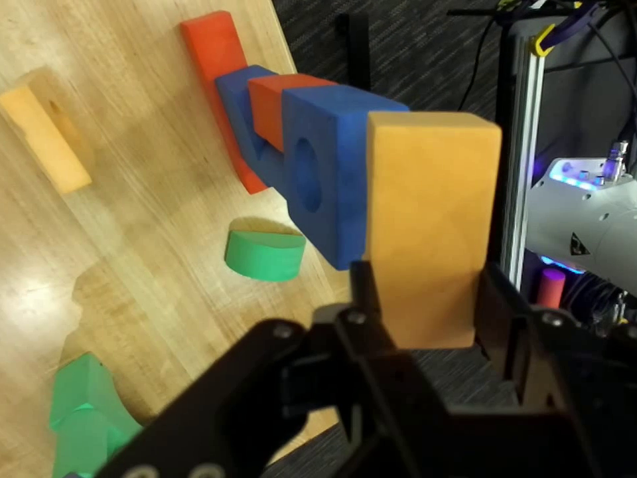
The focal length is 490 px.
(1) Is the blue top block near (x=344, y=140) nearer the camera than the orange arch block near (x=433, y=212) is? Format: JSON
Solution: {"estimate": false}
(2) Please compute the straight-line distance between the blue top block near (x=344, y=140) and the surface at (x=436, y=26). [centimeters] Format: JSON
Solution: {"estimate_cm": 154.6}
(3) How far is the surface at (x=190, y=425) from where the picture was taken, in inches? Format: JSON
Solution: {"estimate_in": 3.4}
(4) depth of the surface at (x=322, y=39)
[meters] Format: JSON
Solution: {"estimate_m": 1.435}
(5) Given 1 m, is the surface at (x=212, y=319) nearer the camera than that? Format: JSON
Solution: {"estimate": true}
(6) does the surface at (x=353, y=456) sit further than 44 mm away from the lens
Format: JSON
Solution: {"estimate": true}
